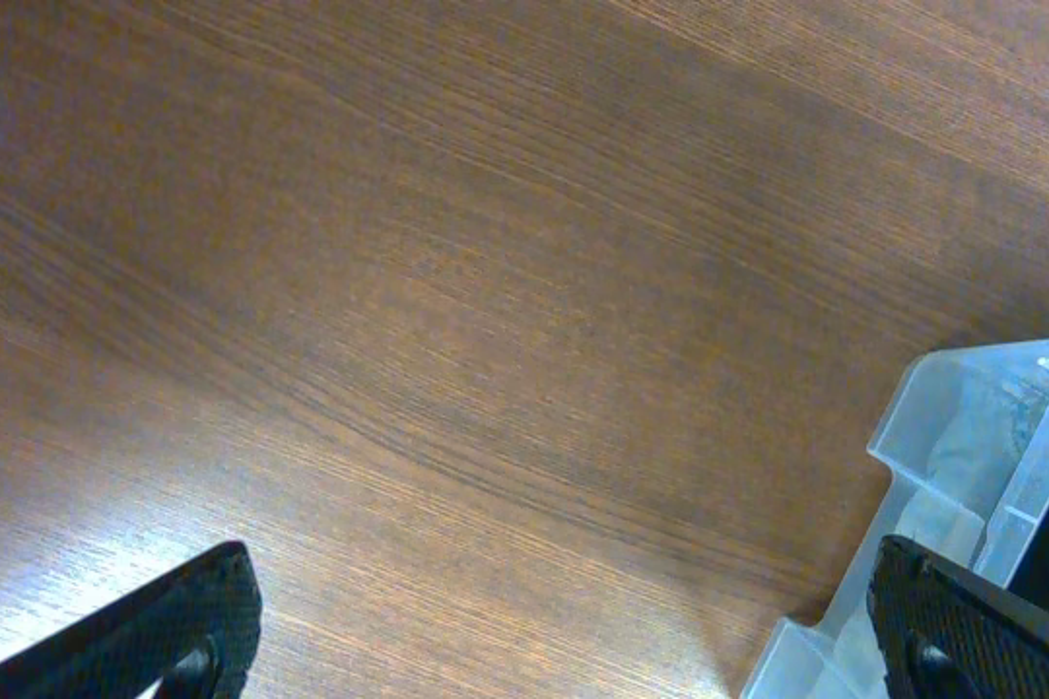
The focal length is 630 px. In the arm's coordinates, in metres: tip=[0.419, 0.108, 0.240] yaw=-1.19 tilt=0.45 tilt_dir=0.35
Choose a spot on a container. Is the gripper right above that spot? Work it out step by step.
Container: pixel (997, 406)
Going straight down, the gripper lands at: (558, 408)
Offset right in the image ≈ 0.196 m
Offset up in the image ≈ 0.010 m
Image right, in the arm's axes = (cos(yaw), sin(yaw)) = (cos(-1.19), sin(-1.19)) = (0.372, -0.928)
Image up, in the arm's axes = (-sin(yaw), cos(yaw)) = (0.928, 0.372)
Move = offset right · image right + offset up · image up = 0.196 · (0.372, -0.928) + 0.010 · (0.928, 0.372) = (0.082, -0.178) m
New position = tip + move = (0.419, 0.108) + (0.082, -0.178) = (0.501, -0.070) m
Distance to move = √(0.082² + (-0.178)²) = 0.196 m
Lined up (within 0.02 m)? 0.196 ≥ 0.02, so no
